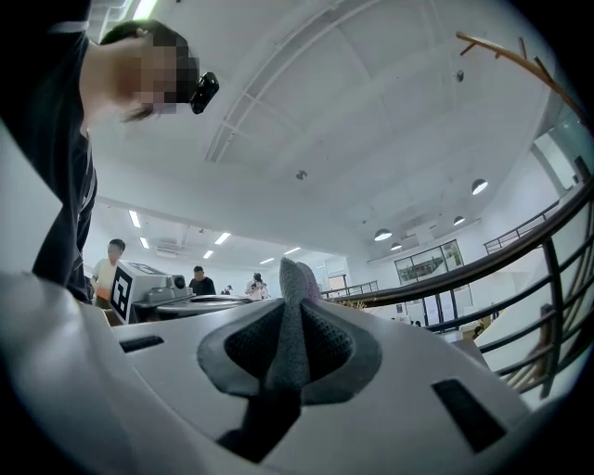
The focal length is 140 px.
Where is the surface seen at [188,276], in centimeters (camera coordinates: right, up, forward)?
(-482.7, -209.3, 550.2)

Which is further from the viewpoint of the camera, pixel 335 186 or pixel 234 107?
pixel 335 186

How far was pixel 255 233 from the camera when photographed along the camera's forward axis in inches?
104.92

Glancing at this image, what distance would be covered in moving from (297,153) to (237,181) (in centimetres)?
135.0

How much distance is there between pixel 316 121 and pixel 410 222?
5888 millimetres

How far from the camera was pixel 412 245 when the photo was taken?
5431 millimetres

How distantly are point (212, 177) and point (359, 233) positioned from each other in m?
5.867

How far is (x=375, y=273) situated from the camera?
21.710 ft

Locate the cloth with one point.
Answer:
(295, 298)

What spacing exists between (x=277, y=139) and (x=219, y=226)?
1.916 meters

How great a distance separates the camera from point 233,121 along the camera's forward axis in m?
1.705

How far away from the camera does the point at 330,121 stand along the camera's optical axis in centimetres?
209.6

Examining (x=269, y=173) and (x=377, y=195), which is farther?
(x=377, y=195)

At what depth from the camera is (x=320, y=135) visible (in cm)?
236.4

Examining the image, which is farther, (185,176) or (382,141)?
(382,141)

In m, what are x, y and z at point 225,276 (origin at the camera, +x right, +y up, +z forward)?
(-3.271, -2.175, 6.241)

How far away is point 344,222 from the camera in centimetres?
526.5

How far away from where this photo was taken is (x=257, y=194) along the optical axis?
2911mm

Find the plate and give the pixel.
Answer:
(206, 301)
